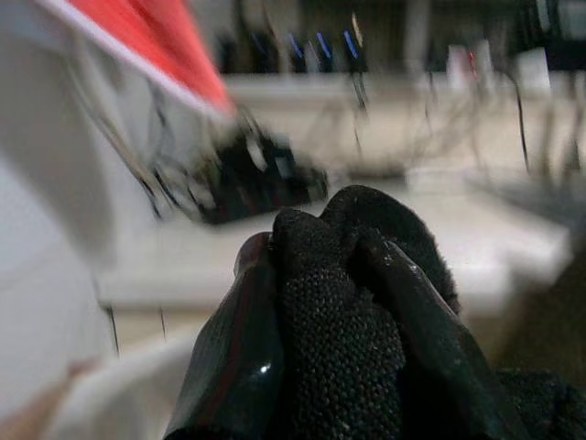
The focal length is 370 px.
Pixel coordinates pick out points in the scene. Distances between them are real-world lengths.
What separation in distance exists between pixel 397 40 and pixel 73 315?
0.93m

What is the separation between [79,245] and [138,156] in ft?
0.57

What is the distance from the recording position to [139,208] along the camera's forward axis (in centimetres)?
50.6

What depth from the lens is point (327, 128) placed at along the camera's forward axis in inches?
32.76

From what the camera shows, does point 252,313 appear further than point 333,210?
No

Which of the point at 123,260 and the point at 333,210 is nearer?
the point at 333,210

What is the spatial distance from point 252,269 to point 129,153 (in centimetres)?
46.7

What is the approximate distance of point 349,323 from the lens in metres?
0.06

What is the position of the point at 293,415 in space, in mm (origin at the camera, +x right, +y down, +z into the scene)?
(0, 31, 57)

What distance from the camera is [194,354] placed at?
0.07 metres

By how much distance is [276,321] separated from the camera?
0.07 m

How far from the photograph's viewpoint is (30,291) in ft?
1.01

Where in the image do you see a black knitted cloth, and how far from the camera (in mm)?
[339,275], 72 mm

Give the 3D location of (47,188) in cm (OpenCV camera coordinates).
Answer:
(-22.4, -2.5, 33.7)

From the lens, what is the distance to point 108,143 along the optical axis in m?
0.44

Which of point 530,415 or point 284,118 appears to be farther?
point 284,118

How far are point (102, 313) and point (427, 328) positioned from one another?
42.7 cm

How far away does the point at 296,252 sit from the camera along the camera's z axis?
7.8 cm
